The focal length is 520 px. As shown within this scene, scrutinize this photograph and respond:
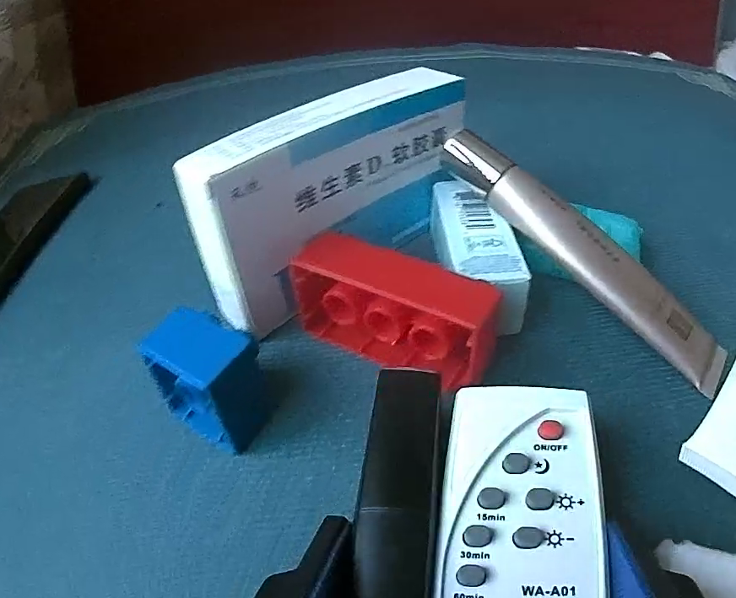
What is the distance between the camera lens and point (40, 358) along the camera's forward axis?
188 millimetres

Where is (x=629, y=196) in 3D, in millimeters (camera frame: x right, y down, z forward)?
(129, -58, 238)

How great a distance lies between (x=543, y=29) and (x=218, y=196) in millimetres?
1265

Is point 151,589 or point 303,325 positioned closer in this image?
point 151,589

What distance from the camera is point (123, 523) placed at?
0.429 feet

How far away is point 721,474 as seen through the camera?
0.375 ft

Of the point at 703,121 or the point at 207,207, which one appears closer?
the point at 207,207

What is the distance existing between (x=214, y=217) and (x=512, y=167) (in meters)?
0.103

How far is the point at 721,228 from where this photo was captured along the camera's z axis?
0.218 meters

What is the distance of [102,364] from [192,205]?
0.074m

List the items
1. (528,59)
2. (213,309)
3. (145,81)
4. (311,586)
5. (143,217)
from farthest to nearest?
1. (145,81)
2. (528,59)
3. (143,217)
4. (213,309)
5. (311,586)

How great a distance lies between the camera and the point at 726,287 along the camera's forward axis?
182 mm

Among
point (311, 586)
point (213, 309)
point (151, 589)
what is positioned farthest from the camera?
point (213, 309)

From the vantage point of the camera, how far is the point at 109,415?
0.161 meters

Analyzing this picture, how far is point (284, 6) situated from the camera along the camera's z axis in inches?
38.78

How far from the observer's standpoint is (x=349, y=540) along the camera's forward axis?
107 millimetres

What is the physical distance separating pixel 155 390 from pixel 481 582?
4.93 inches

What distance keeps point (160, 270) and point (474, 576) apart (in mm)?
183

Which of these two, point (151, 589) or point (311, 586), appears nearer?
point (311, 586)

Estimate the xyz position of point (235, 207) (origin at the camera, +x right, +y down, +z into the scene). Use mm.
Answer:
(-39, -27, 149)

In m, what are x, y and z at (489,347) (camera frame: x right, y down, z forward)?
(0.036, 0.014, 0.152)

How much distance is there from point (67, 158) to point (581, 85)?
412mm

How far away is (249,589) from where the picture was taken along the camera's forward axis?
114 mm
